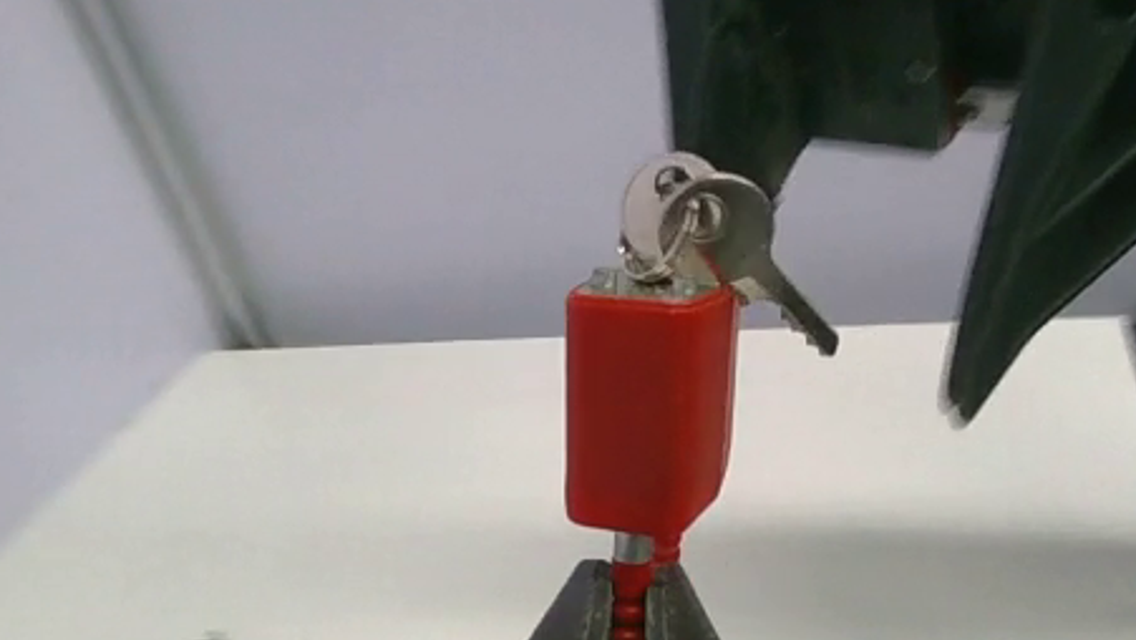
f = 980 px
Is the red rectangular padlock @ (648, 343) more than 5 cm in width?
(1) Yes
(2) No
Answer:
2
Looking at this photo, what's the depth of the key @ (721, 212)?
(1) 12.3 cm
(2) 7.7 cm
Answer:
1
how long is the red rectangular padlock @ (648, 343)
(1) 3.1 cm
(2) 0.9 cm
(3) 0.5 cm
(4) 1.7 cm
Answer:
1
